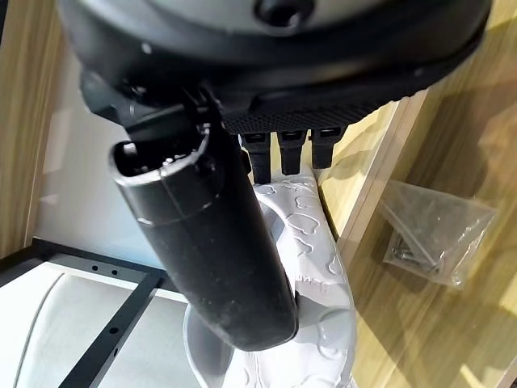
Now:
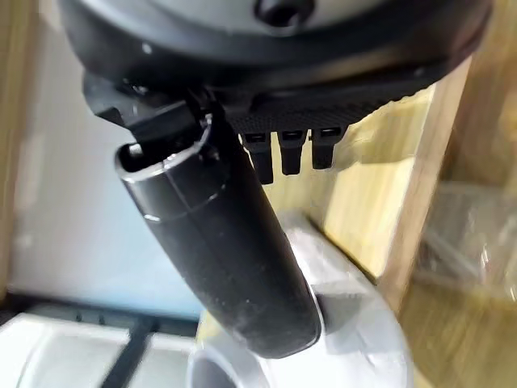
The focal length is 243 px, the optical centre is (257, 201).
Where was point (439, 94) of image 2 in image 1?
[391, 129]
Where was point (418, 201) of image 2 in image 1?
[366, 207]
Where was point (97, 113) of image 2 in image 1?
on the gripper
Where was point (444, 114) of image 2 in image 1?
[394, 144]
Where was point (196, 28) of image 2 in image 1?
on the gripper
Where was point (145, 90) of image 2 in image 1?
on the gripper
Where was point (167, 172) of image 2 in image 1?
moved
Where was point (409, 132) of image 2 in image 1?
[369, 154]
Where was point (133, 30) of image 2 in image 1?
on the gripper
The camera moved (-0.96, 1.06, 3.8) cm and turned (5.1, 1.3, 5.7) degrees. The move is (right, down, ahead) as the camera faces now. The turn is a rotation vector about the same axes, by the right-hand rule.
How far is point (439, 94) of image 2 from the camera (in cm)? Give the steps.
Same point in image 1: (391, 129)
Lens distortion: small
With the camera's turn undone = (391, 129) rotated by (-5.1, -1.3, -5.7) degrees = (374, 141)
Parallax in x = 374 − 439 = -65 px
Pixels from centre = 374 − 257 = 117 px
Depth = (focal length × move right − pixels from centre × move ahead) ÷ parallax = (243 × (-0.96) − 117 × 3.8) ÷ (-65) = (-233.28 − 444.6) ÷ (-65) = -677.88 ÷ (-65) = 10.4 cm
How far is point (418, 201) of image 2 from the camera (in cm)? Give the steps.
Same point in image 1: (366, 207)
Lens distortion: small
With the camera's turn undone = (366, 207) rotated by (-5.1, -1.3, -5.7) degrees = (361, 218)
Parallax in x = 361 − 418 = -57 px
Pixels from centre = 361 − 257 = 104 px
Depth = (focal length × move right − pixels from centre × move ahead) ÷ parallax = (243 × (-0.96) − 104 × 3.8) ÷ (-57) = (-233.28 − 395.2) ÷ (-57) = -628.48 ÷ (-57) = 11.0 cm
